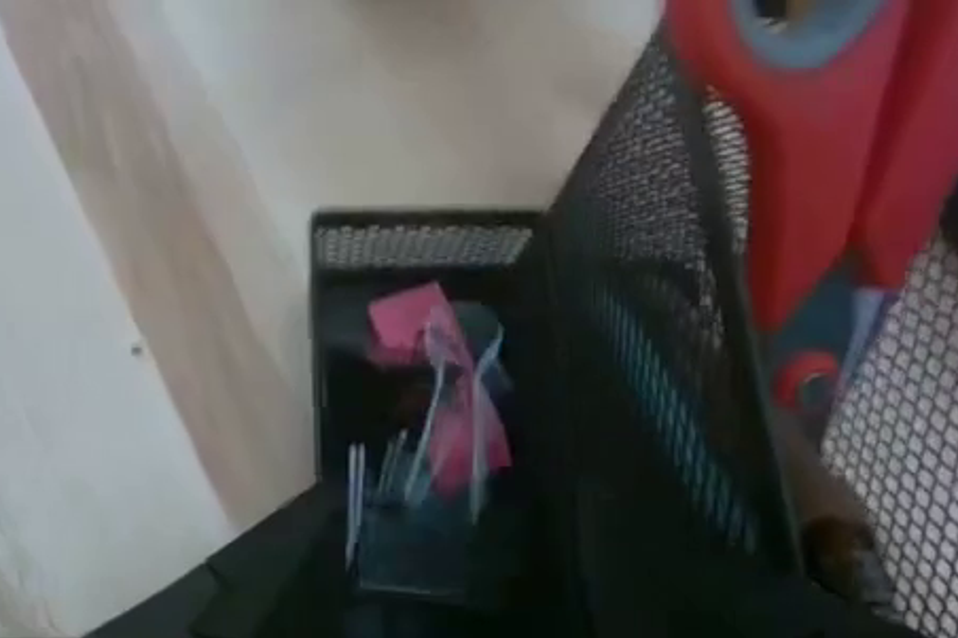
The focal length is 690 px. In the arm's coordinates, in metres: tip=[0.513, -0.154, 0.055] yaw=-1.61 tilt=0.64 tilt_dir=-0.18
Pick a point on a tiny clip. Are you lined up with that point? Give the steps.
Tiny clip: at (407, 539)
Where the gripper would land if it went straight down: (419, 528)
Offset right in the picture ~ -0.002 m
Offset up in the picture ~ -0.003 m
Picture right, in the arm's axes = (cos(yaw), sin(yaw)) = (cos(-1.61), sin(-1.61)) = (-0.039, -0.999)
Picture up, in the arm's axes = (-sin(yaw), cos(yaw)) = (0.999, -0.039)
Move = offset right * picture right + offset up * picture up = -0.002 * (-0.039, -0.999) + (-0.003) * (0.999, -0.039) = (-0.003, 0.002) m
Goal = tip + move = (0.513, -0.154) + (-0.003, 0.002) = (0.510, -0.152) m
Distance to move = sqrt((-0.003)**2 + 0.002**2) = 0.004 m
Lined up (within 0.02 m)? 0.004 < 0.02, so yes
